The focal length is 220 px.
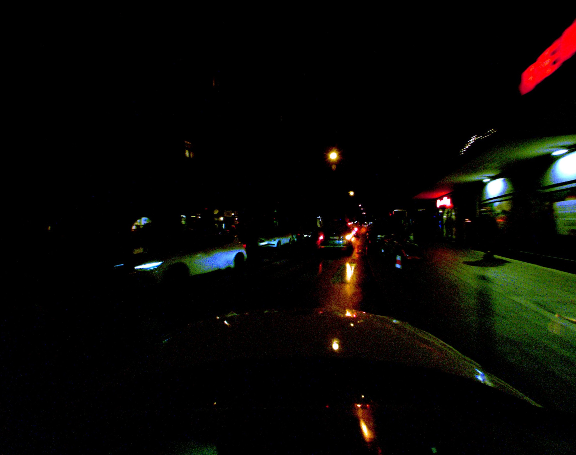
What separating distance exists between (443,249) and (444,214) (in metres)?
6.93

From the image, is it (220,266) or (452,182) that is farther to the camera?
(452,182)

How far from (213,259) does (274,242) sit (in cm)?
920

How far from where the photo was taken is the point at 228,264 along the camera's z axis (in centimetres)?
785

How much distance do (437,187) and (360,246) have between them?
228 inches

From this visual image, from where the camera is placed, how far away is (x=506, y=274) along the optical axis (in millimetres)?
5730

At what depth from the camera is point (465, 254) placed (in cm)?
937

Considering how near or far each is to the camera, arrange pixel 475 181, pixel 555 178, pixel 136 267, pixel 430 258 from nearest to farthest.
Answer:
pixel 136 267 < pixel 555 178 < pixel 430 258 < pixel 475 181

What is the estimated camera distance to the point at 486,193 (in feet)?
32.9

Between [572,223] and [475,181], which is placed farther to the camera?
[475,181]

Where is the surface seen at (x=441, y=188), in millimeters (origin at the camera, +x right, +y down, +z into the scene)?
(9444, -2327, 13654)

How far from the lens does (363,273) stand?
22.5ft

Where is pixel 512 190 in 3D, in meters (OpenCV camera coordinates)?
(8.40, -1.34, 8.21)

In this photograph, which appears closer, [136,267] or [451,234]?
[136,267]

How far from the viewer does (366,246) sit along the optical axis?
13842 mm

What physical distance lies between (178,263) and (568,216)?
10.7m

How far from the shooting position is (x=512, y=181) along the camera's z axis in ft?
26.9

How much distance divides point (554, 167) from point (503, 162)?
1472 mm

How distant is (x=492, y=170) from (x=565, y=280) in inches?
220

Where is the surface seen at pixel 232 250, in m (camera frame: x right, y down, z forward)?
(-2.18, 0.86, 7.88)

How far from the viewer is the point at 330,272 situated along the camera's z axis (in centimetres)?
709

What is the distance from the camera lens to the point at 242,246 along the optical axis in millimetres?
8421

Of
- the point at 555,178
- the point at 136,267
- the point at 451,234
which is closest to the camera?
the point at 136,267
